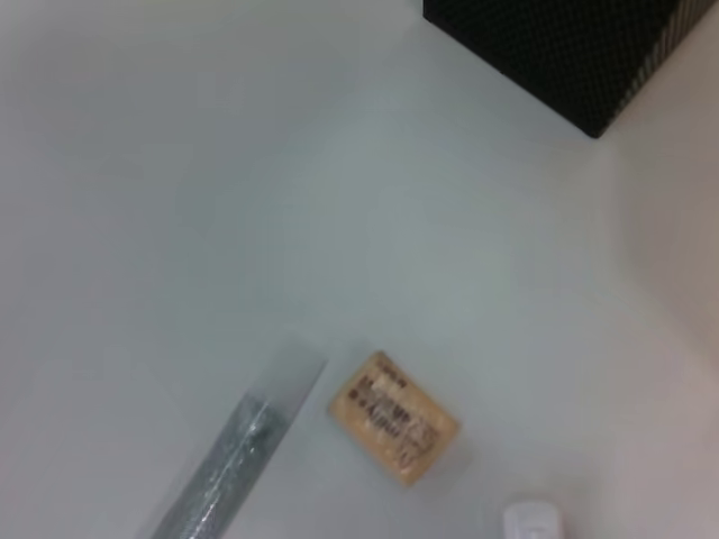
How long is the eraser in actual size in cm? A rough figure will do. Best guess, 3 centimeters.
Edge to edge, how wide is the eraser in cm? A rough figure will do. About 2 centimeters across.
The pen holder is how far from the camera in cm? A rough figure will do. About 19 centimeters from the camera.
